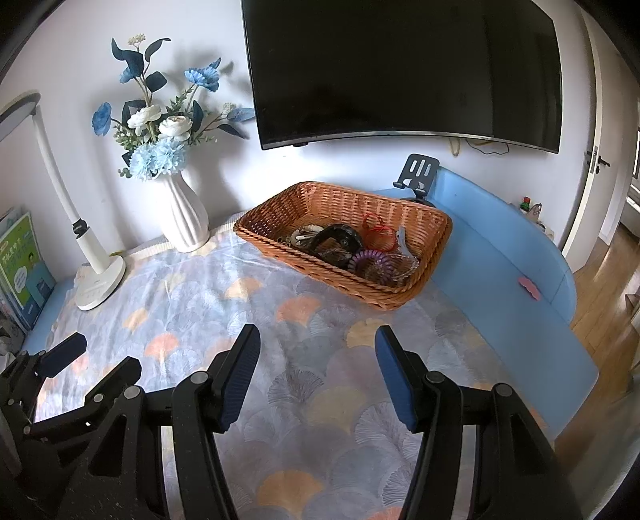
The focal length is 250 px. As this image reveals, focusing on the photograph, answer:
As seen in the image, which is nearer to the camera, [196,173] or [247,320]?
[247,320]

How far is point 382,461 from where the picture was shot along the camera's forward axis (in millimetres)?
158

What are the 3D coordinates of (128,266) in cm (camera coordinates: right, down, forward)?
(-41.6, 0.1, 41.9)

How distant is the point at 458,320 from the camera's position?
0.264 m

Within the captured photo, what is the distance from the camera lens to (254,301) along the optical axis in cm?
32.3

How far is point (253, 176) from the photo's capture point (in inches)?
18.80

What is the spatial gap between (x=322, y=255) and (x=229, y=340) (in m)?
0.171

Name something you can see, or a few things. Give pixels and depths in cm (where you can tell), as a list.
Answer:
- dark screen (400,71): 31.1 cm
- brown wicker basket (439,237): 29.1 cm
- black bangle (335,234)
- phone stand (418,171): 43.2 cm
- purple coil band (369,258)

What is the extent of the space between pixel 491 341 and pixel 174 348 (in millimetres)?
396

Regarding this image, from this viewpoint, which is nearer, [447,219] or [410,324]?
[410,324]

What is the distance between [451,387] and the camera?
2.59 inches

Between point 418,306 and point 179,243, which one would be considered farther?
point 179,243

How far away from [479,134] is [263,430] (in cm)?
65.0

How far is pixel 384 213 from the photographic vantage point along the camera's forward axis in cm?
38.1

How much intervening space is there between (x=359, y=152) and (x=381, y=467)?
0.548m

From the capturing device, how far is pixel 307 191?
455 millimetres

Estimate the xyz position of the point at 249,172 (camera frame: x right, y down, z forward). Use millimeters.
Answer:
(-147, -194, 471)

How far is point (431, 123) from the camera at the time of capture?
15.07 inches
